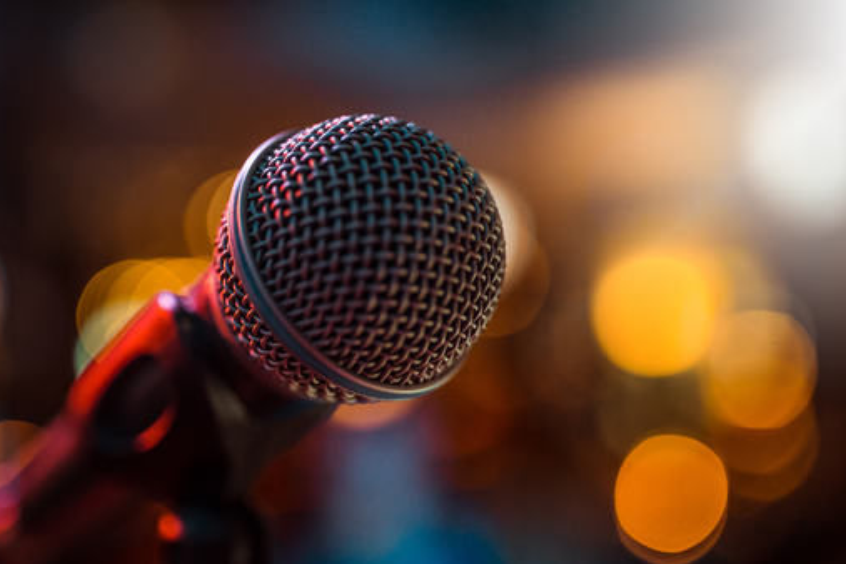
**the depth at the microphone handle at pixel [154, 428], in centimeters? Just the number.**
14.6

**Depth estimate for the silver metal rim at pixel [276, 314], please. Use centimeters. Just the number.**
12.2

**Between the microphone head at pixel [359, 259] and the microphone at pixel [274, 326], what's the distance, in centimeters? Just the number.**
1.8

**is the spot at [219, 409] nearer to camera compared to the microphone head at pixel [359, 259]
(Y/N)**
N.

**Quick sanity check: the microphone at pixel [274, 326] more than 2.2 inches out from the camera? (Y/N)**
Y.

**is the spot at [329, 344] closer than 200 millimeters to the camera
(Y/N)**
Y.

